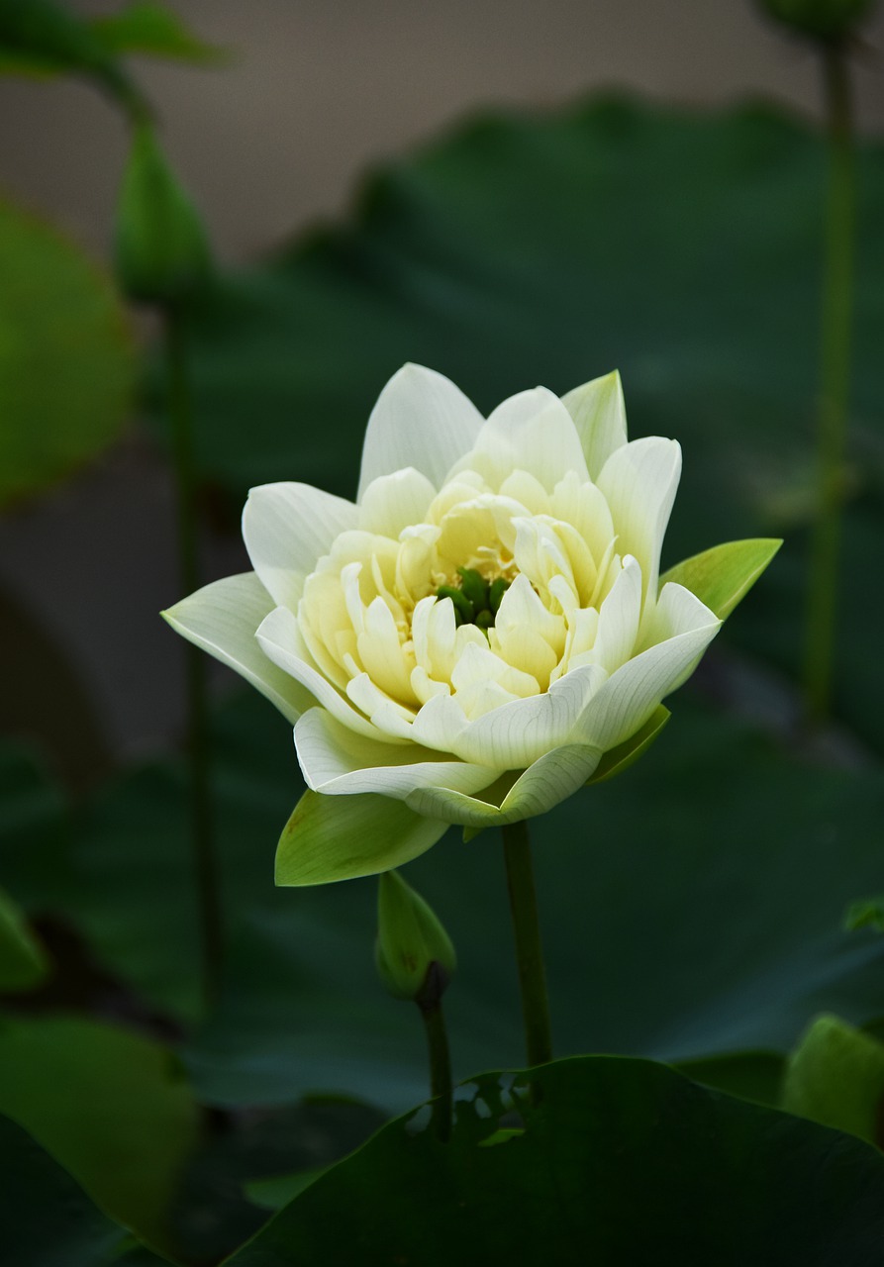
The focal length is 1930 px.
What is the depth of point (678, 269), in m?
1.068
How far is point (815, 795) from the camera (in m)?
0.792
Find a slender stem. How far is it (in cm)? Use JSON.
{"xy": [194, 660], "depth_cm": 83.5}
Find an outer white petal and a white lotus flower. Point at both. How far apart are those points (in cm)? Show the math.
Outer white petal: at (374, 761), depth ≈ 53.0 cm
White lotus flower: at (467, 619), depth ≈ 54.0 cm
Gap in the image plane ≈ 4.7 cm
Depth gap = 54.0 − 53.0 = 1.0 cm
Distance = √(gap in the image plane² + depth gap²) = √(4.7² + 1.0²) = 4.8 cm
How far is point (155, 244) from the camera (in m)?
0.781
